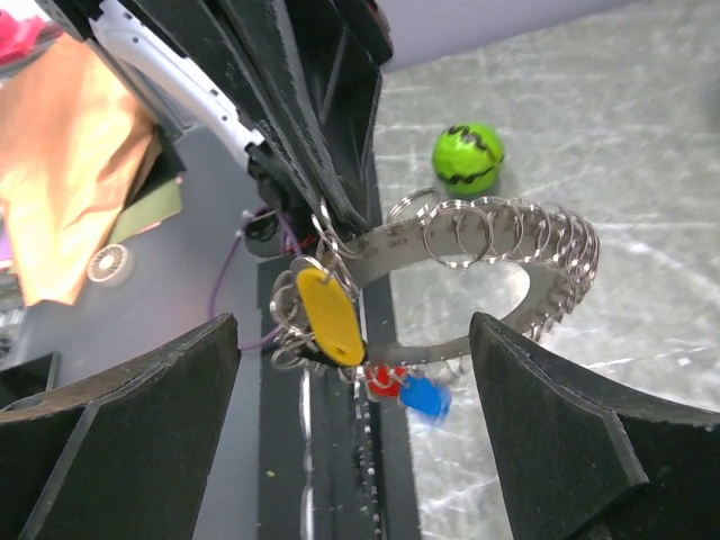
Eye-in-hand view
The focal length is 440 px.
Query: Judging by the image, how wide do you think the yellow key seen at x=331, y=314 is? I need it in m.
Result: 0.017 m
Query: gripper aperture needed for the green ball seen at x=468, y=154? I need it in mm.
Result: 78 mm
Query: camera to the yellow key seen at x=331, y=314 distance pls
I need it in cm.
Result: 15.6 cm
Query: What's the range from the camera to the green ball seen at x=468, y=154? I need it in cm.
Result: 47.9 cm
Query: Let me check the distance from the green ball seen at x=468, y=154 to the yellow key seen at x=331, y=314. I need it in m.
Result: 0.373 m
